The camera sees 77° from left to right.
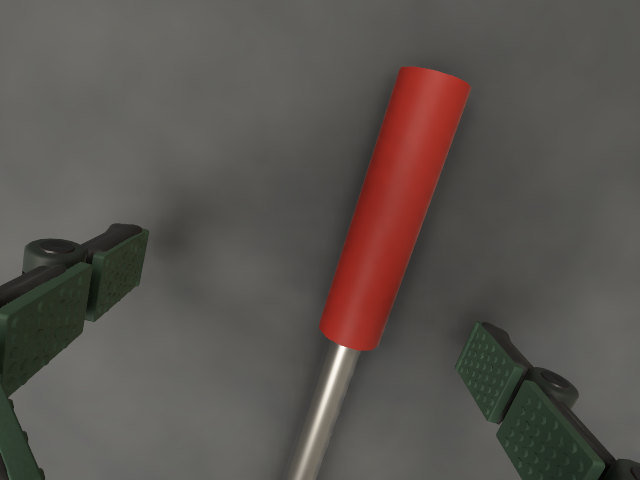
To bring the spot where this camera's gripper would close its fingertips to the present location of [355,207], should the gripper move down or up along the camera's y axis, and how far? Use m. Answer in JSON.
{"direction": "up", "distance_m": 0.040}

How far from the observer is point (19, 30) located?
0.526 ft

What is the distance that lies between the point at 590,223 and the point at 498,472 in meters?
0.139

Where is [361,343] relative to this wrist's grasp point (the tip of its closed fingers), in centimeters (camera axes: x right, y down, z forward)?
(2.1, 1.7, -0.3)

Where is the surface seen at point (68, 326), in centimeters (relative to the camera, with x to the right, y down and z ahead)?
(-7.2, 2.5, 11.6)

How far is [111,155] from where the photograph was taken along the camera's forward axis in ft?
0.567

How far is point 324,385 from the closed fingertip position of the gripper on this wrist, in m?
0.040

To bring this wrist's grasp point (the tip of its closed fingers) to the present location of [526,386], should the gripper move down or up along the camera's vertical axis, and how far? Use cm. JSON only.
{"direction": "down", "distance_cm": 2.2}

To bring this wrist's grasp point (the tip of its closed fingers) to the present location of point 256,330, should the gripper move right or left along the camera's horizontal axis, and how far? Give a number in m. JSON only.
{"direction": "left", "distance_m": 0.027}

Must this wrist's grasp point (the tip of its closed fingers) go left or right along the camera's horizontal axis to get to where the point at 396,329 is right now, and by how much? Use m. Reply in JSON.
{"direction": "right", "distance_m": 0.041}

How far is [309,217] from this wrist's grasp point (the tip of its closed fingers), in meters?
0.038

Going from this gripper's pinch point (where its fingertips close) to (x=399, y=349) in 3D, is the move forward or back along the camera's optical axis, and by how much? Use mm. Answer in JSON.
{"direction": "forward", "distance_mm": 29}

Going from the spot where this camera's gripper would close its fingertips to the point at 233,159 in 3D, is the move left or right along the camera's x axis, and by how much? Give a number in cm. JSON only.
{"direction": "left", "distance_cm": 3.3}

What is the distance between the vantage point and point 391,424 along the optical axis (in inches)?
8.20

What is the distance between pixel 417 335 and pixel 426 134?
99 millimetres

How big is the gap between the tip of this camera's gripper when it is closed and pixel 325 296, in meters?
0.023

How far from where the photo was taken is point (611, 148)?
173 millimetres

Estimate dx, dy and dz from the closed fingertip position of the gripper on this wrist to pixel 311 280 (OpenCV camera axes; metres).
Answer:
(0.000, -0.007, 0.020)

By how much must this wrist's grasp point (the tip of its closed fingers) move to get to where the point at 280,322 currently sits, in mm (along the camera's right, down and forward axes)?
(-15, 14, 25)

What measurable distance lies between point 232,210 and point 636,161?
0.177 metres
